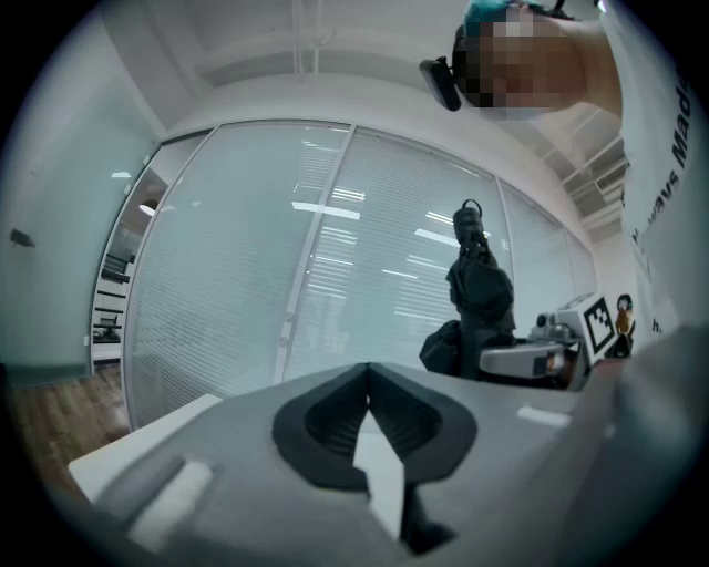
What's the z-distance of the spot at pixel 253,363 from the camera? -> Roughly 56.0 centimetres
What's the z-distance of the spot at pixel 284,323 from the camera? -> Roughly 60.1 centimetres
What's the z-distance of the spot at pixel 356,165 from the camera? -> Roughly 81.7 centimetres
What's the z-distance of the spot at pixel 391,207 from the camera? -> Roughly 78.4 centimetres
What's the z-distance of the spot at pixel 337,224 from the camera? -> Roughly 72.4 centimetres
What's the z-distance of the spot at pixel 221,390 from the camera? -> Roughly 51.6 centimetres
